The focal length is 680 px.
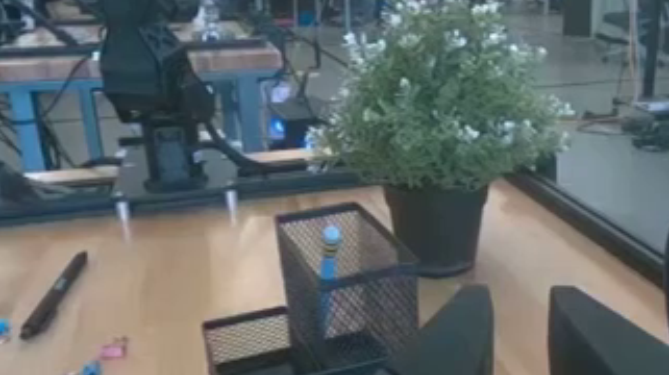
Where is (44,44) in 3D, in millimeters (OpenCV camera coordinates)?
(-845, -423, 2211)

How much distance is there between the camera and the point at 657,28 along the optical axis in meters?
3.486

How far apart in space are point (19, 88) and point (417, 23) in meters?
1.747

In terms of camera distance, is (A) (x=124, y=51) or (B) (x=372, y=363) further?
(A) (x=124, y=51)

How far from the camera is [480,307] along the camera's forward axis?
0.092 metres

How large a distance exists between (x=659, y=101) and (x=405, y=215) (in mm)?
3565

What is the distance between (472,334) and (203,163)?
0.739 m

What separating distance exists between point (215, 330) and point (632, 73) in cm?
389.6

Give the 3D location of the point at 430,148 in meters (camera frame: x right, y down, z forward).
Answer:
(0.066, -0.026, 0.451)

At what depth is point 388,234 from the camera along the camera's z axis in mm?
371

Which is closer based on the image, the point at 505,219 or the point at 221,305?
the point at 221,305

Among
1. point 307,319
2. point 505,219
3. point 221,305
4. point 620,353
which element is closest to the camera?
point 620,353

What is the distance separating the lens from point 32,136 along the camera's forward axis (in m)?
2.022

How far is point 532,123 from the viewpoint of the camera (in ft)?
1.529

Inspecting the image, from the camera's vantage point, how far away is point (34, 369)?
0.460 meters

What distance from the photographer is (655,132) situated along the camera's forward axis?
3498mm

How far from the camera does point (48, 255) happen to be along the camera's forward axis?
64.1cm

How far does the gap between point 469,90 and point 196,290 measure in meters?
0.266

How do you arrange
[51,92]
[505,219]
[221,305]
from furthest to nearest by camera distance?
[51,92], [505,219], [221,305]

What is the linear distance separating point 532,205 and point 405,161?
26.3 centimetres

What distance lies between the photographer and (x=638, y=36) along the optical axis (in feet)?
12.225

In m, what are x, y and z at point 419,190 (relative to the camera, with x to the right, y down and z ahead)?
(0.065, 0.003, 0.495)

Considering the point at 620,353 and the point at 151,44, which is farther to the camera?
the point at 151,44
